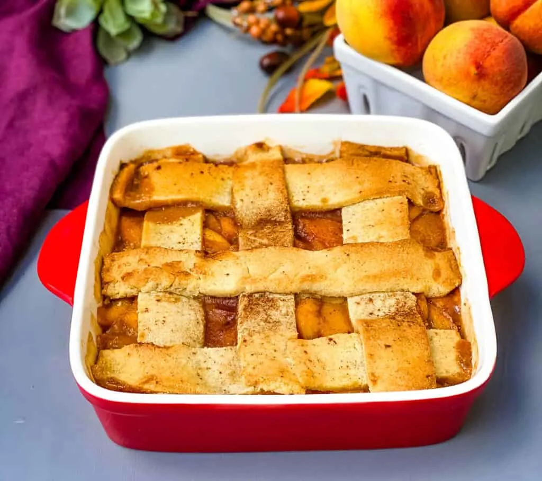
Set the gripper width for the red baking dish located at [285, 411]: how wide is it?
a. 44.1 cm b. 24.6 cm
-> b. 24.6 cm
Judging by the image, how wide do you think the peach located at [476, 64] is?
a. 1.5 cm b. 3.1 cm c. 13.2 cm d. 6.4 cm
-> d. 6.4 cm
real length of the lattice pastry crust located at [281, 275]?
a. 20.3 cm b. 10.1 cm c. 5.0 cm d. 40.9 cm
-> a. 20.3 cm
